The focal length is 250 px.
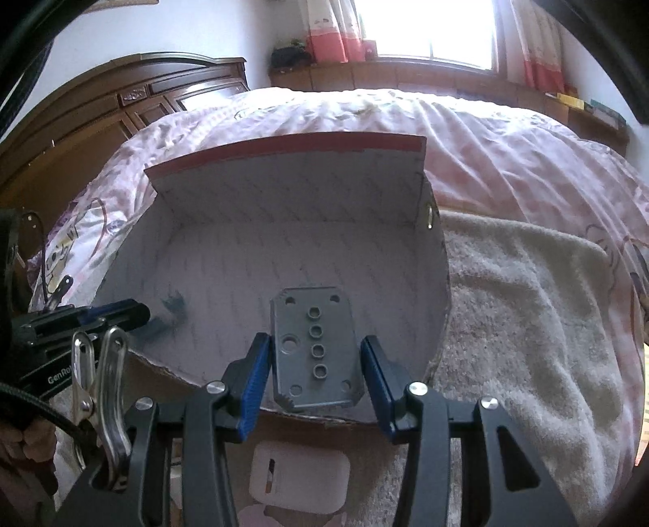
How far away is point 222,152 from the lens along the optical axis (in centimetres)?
17.6

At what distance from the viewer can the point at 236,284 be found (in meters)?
0.20

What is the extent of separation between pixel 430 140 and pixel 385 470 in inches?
14.56

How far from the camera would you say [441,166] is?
0.26 meters

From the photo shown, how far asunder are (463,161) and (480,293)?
0.21m

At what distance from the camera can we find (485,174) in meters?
0.23

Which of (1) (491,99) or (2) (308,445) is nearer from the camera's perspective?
(2) (308,445)

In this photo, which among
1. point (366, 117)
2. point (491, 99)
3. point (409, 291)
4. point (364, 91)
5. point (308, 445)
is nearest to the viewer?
point (308, 445)

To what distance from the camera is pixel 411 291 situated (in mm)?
169

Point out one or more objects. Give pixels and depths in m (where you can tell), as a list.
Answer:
- pink disc (260, 517)
- white case (300, 474): 0.100 m
- dark wooden headboard (122, 110)
- beige towel (527, 324)
- grey plate (314, 349): 0.111 m

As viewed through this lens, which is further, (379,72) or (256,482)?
(379,72)

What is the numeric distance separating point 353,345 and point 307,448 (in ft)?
0.21

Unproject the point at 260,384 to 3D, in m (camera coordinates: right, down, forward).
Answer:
(-0.021, 0.042, 0.089)

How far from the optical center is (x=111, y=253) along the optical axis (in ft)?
0.94

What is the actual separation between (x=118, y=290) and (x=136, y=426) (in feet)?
0.69

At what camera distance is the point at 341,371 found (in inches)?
4.16

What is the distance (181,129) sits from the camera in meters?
0.58

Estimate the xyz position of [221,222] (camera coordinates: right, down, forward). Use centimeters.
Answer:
(-10.0, -5.9, 25.3)
